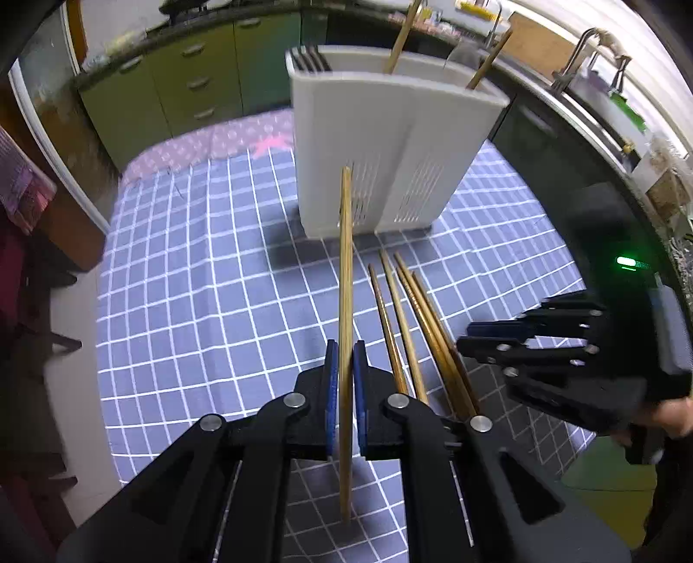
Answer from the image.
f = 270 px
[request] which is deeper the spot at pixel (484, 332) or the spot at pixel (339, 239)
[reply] The spot at pixel (339, 239).
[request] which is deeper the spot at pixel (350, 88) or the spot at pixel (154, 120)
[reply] The spot at pixel (154, 120).
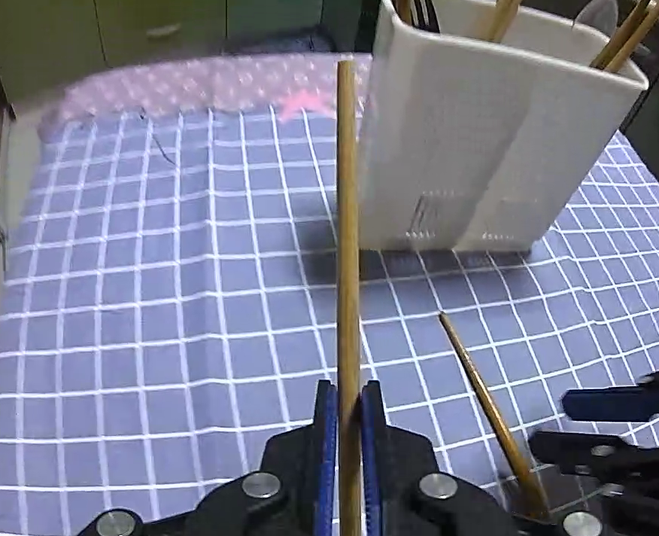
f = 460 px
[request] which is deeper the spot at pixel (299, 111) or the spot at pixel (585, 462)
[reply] The spot at pixel (299, 111).
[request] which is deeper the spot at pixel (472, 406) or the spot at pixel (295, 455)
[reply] The spot at pixel (472, 406).
